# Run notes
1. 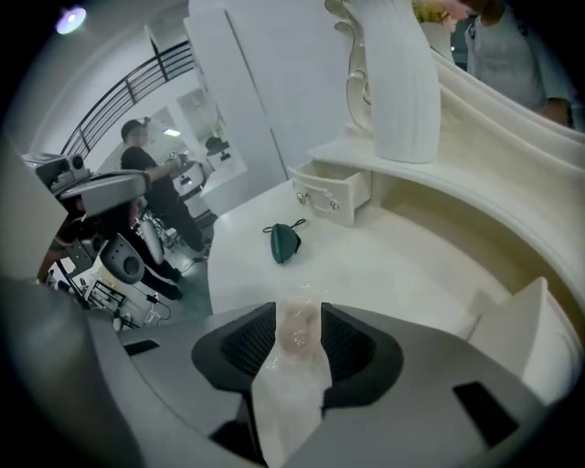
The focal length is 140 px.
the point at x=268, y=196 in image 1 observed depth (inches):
15.4
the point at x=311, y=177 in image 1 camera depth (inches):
8.3
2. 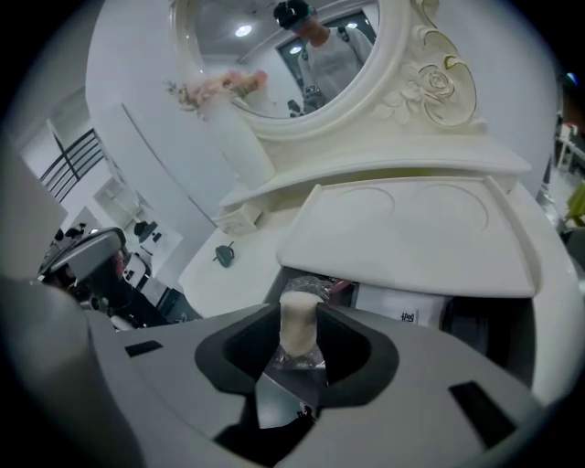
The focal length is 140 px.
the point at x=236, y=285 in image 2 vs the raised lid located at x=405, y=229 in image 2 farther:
point at x=236, y=285 in image 2
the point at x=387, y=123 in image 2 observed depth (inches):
7.6
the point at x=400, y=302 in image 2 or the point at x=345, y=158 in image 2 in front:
point at x=400, y=302 in image 2
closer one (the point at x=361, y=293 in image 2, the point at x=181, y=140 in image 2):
point at x=361, y=293 in image 2
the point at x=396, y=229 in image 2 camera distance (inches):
4.2
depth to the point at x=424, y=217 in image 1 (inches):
7.0
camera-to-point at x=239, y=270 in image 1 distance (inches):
8.5
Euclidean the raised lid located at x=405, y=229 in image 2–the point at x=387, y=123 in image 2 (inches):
9.5
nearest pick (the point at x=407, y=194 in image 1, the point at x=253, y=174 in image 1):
point at x=407, y=194 in image 1
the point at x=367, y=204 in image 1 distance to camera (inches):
9.1
